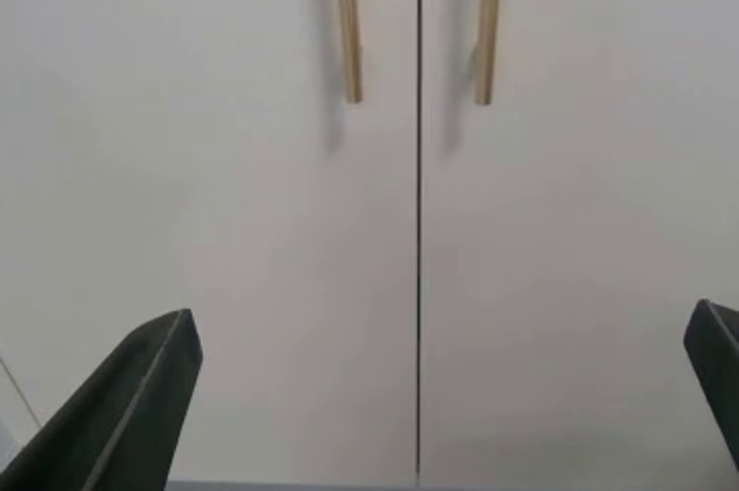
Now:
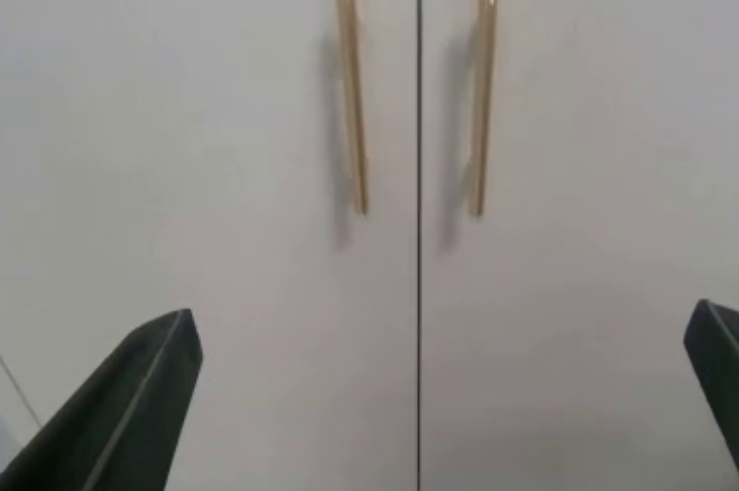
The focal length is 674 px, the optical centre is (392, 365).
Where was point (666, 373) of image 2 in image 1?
[688, 307]
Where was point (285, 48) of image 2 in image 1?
out of view
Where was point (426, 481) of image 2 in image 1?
[426, 437]
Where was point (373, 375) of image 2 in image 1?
[368, 312]
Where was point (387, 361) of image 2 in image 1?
[384, 294]
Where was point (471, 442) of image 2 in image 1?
[475, 391]
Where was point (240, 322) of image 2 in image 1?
[222, 249]
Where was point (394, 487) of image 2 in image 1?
[391, 444]
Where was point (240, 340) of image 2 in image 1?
[222, 272]
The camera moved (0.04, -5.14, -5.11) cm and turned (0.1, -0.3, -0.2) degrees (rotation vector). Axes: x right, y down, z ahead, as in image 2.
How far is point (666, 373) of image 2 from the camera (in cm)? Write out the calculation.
In image 1: (688, 307)
Lens distortion: small
Without the rotation = (688, 307) rotated by (-0.1, 0.3, 0.2) degrees = (692, 309)
Shift in y = 309 - 373 = -64 px
Pixels from centre = 309 - 365 = -56 px
Depth = (focal length · move down - pixels from centre · move ahead) / shift = (674 · (-5.14) - (-56) · (-5.11)) / (-64) = (-3464.36 - 286.16) / (-64) = -3750.52 / (-64) = 58.6 cm
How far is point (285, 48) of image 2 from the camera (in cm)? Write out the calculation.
In image 1: out of view, so can't triangulate
Depth ≈ 39.9 cm
